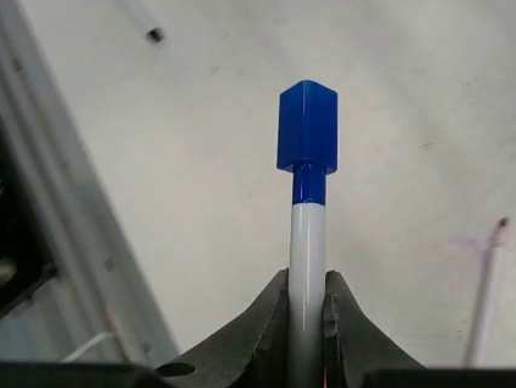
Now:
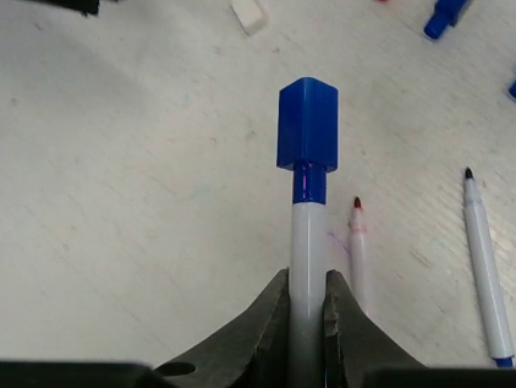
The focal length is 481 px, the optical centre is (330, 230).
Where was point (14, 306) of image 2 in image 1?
[194, 228]
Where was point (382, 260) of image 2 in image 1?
[511, 275]
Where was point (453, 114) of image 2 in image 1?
out of view
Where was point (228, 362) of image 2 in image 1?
on the gripper
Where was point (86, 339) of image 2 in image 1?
[244, 270]
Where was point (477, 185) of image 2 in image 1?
out of view
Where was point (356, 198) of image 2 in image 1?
[503, 219]
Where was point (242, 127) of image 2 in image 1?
[421, 138]
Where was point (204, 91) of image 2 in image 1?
[398, 102]
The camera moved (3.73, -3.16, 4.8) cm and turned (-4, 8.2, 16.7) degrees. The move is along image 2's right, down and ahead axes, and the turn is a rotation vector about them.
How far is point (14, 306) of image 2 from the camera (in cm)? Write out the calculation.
Match in image 1: (194, 228)
Lens distortion: too large to triangulate
Depth ≈ 26.0 cm
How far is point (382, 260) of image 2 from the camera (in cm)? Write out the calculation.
Match in image 1: (511, 275)
Lens distortion: small
Without the rotation = (511, 275) rotated by (4, -8.2, -16.7) degrees = (437, 199)
Disparity in y = 199 - 260 = -61 px
Pixels from centre = 199 - 230 = -31 px
Depth = (focal length · move down - pixels from centre · move ahead) / disparity = (481 · (-3.16) - (-31) · 4.8) / (-61) = (-1519.96 - (-148.8)) / (-61) = -1371.16 / (-61) = 22.5 cm
